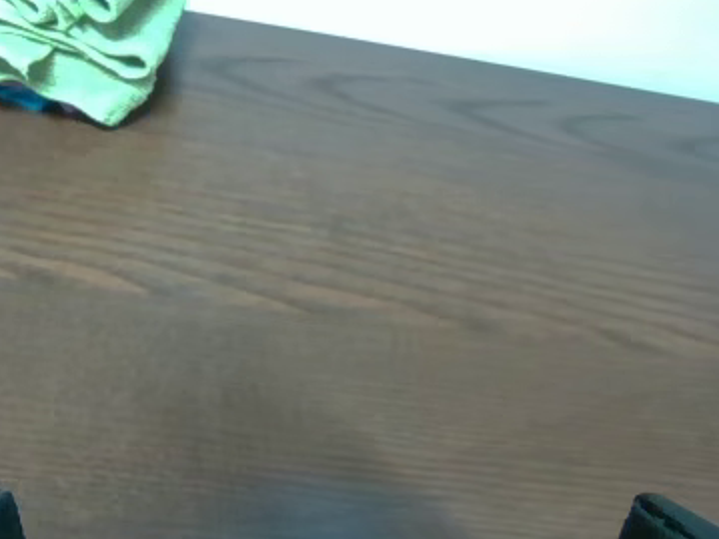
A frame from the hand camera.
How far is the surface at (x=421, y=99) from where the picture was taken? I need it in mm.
532 millimetres
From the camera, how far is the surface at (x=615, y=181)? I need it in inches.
19.7 inches
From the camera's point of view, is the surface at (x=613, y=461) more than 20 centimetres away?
Yes
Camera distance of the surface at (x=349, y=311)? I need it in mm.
333 millimetres
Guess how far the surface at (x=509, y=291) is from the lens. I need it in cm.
37.3 centimetres
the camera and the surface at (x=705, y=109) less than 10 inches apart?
No
